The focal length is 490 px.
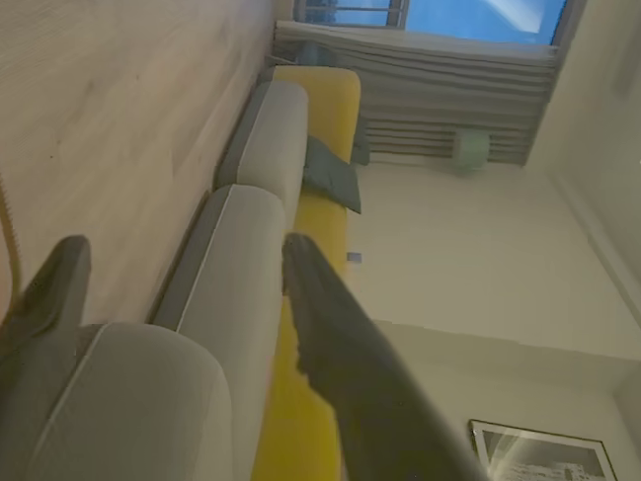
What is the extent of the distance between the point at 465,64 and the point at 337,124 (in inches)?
52.06

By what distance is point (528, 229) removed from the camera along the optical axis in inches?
151.38

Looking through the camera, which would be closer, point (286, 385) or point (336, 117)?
point (286, 385)

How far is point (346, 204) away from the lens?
3.095m

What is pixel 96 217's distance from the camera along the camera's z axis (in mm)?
975

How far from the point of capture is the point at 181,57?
143.1cm

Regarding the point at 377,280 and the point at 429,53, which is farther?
the point at 429,53

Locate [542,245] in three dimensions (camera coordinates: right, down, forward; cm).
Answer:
(147.5, 1.8, 374.1)

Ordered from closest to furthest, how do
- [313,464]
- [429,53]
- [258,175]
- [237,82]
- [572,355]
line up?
[313,464]
[258,175]
[237,82]
[572,355]
[429,53]

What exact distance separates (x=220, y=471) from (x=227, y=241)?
103.6cm

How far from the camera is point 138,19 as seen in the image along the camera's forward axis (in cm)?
104.8

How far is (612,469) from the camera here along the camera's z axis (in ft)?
9.451

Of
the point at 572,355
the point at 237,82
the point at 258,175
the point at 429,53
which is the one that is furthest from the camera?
the point at 429,53

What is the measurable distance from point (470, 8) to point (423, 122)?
3.645ft

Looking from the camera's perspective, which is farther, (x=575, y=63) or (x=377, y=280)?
(x=575, y=63)

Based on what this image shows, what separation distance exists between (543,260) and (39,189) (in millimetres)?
3441

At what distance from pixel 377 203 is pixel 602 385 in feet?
5.550

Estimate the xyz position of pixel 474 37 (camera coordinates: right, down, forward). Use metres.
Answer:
(1.327, -1.788, 4.472)

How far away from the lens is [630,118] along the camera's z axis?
3.919 meters

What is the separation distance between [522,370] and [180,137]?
97.14 inches

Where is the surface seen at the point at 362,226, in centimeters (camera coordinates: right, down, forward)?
(28.0, -10.3, 358.4)

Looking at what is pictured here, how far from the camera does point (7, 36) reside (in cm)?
58.5

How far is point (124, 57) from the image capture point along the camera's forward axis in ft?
3.310
